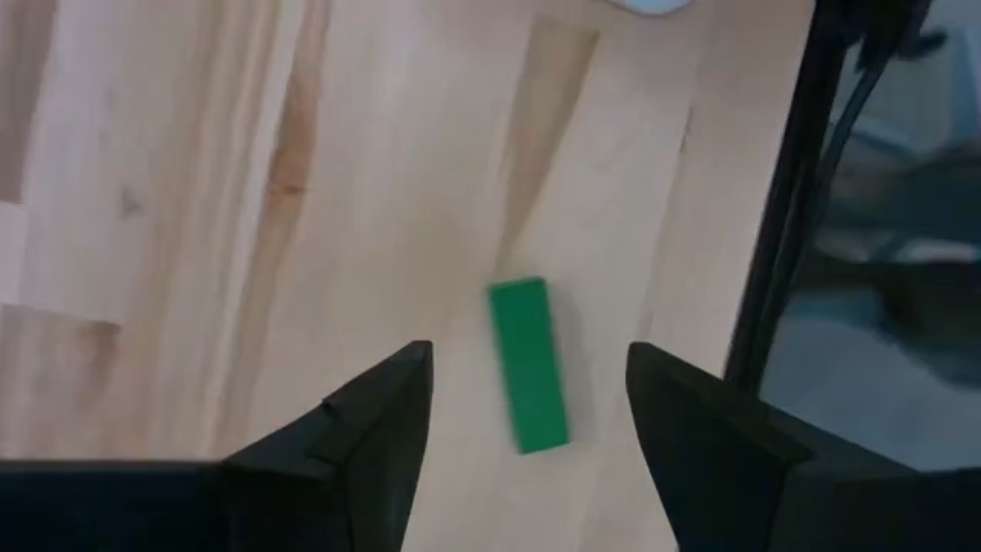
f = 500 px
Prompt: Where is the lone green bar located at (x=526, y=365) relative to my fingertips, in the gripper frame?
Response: Right 0.4 cm, then down 5.6 cm, then forward 9.9 cm.

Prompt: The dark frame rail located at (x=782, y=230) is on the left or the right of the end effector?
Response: Right.

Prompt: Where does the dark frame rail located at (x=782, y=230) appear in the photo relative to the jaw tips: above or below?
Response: Above.

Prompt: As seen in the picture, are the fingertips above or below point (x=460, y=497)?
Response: Above.

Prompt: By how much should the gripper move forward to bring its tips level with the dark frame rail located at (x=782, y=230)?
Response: 15.1 cm.

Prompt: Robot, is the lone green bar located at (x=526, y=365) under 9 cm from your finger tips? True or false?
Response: False.

